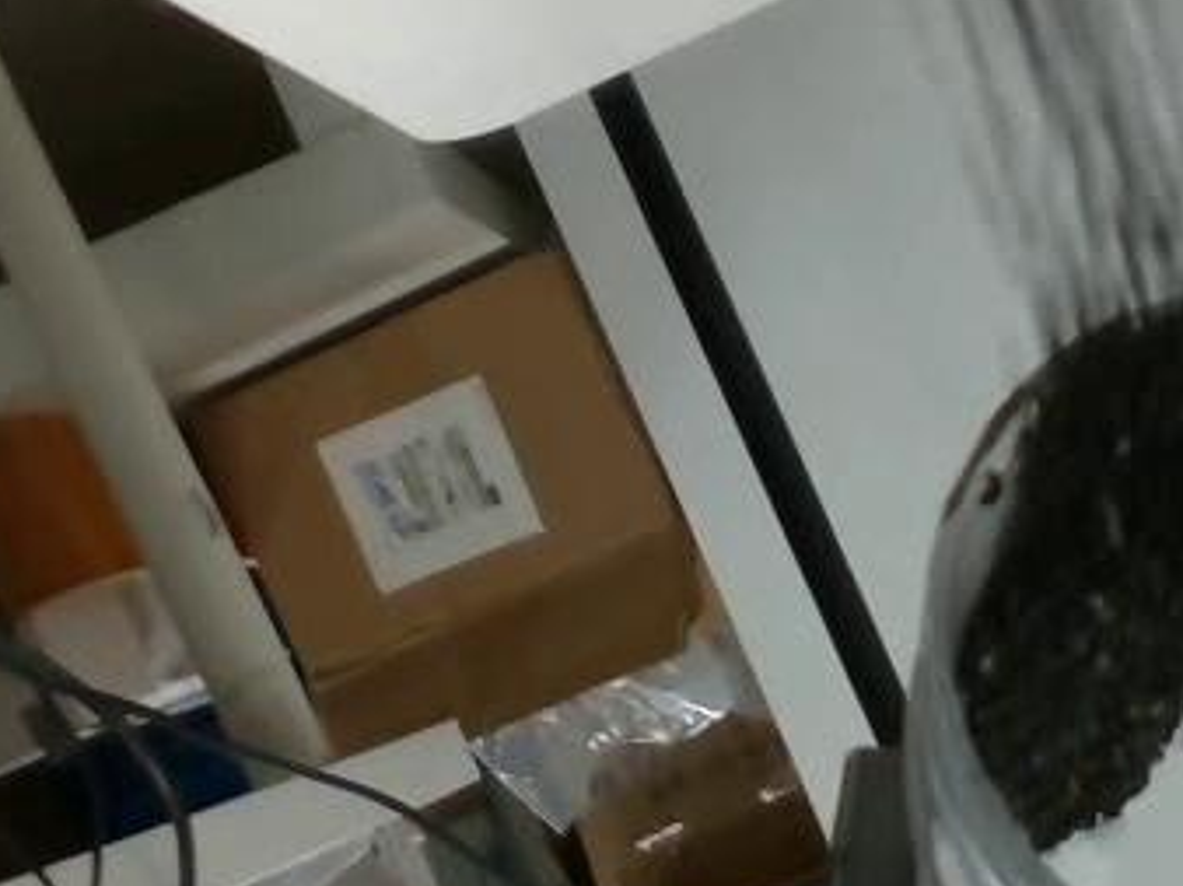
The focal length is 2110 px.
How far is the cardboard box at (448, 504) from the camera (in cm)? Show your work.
Actual size ≈ 22.2 cm
Endpoints: (370, 330), (538, 704)
Size in the image = √((538 − 370)² + (704 − 330)²) = 410 px
Distance = focal length × actual size / size in the image = 2110 × 22.2 / 410 = 114.2 cm
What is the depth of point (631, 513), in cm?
113.8
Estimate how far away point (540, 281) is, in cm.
113.7
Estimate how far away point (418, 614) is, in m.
1.157
